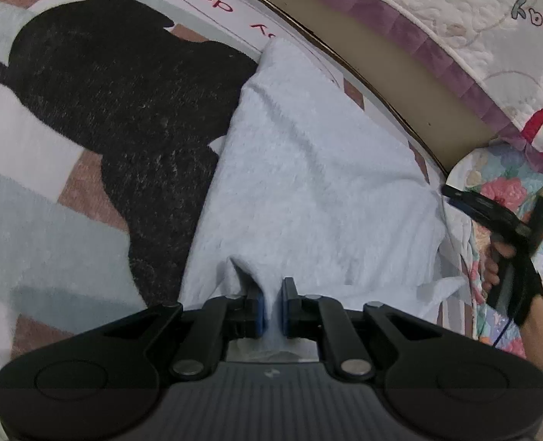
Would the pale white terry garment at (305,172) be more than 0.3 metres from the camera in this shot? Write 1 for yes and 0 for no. 0
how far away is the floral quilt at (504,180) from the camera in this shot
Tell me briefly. It's 0.475 metres away.
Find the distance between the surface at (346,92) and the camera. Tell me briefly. I'd estimate 0.366 metres.
